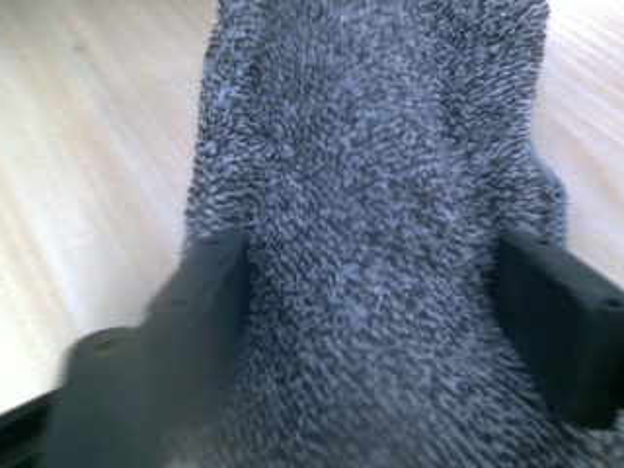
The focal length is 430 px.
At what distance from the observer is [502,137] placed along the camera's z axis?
101 mm

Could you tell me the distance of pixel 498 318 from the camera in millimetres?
88

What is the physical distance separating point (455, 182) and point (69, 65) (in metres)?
0.149

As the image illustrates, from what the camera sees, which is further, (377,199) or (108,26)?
(108,26)

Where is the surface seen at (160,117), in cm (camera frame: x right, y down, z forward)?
(-5.1, -4.0, 14.7)

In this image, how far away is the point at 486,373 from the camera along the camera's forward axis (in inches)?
3.21

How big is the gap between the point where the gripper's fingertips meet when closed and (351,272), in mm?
26

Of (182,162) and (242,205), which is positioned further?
(182,162)

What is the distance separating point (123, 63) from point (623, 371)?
0.576 ft

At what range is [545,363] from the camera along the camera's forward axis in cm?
7.4

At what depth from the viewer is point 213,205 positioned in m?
0.097

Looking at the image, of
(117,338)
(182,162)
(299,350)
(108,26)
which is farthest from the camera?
(108,26)

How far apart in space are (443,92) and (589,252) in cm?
6.0

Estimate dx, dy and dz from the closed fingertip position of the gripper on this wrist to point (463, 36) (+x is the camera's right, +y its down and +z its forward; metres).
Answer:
(0.027, -0.061, 0.002)

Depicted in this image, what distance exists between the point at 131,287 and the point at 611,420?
4.42 inches

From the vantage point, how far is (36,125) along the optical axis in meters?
0.149

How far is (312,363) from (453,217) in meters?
0.044

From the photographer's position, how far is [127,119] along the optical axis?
0.148 meters

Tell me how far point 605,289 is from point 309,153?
65 millimetres

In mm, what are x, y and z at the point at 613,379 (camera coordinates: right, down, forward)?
(47, 23, 63)

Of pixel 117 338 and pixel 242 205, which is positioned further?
pixel 242 205

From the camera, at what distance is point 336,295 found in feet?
0.280

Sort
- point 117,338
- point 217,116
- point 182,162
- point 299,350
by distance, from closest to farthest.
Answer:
1. point 117,338
2. point 299,350
3. point 217,116
4. point 182,162

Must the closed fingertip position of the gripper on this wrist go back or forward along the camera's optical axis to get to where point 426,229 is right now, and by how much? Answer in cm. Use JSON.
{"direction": "back", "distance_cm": 2.1}

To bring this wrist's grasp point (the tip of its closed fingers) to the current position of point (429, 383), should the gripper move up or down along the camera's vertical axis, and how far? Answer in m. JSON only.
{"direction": "down", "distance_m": 0.022}

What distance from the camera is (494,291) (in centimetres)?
9.1

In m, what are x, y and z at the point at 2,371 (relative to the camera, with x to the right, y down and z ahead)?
(-0.078, 0.035, 0.110)
